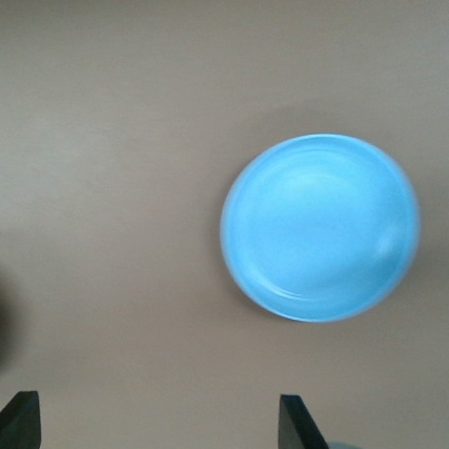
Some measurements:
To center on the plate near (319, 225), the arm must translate right.
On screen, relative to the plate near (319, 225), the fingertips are lower.
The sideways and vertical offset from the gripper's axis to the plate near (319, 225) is 15 cm to the right and 6 cm up.
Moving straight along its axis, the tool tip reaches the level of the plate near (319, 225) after 29 cm.
